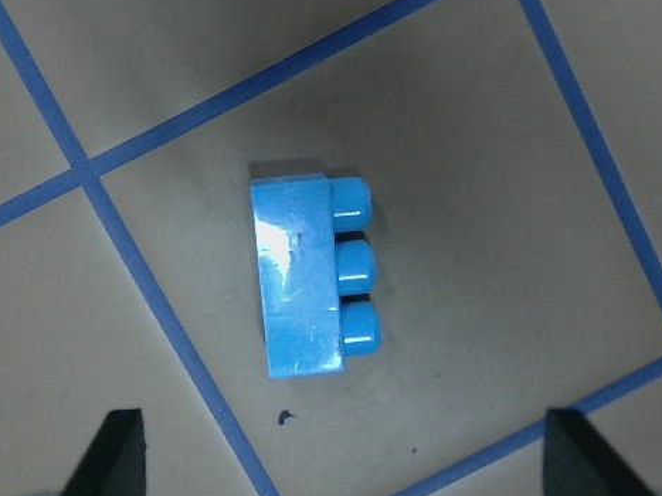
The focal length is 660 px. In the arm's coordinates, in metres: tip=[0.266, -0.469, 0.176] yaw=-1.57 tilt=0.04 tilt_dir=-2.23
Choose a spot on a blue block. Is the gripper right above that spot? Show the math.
Blue block: pixel (308, 268)
Where the gripper would land: (314, 265)
Offset right in the image: about -0.003 m
Offset up in the image: about -0.002 m
Image right, in the arm's axes = (cos(yaw), sin(yaw)) = (cos(-1.57), sin(-1.57)) = (0.001, -1.000)
Image up, in the arm's axes = (-sin(yaw), cos(yaw)) = (1.000, 0.001)
Move = offset right * image right + offset up * image up = -0.003 * (0.001, -1.000) + (-0.002) * (1.000, 0.001) = (-0.002, 0.003) m
New position = tip + move = (0.266, -0.469) + (-0.002, 0.003) = (0.264, -0.466) m
Distance to move = sqrt((-0.002)^2 + 0.003^2) = 0.004 m
Lined up (within 0.02 m)? 0.004 < 0.02, so yes
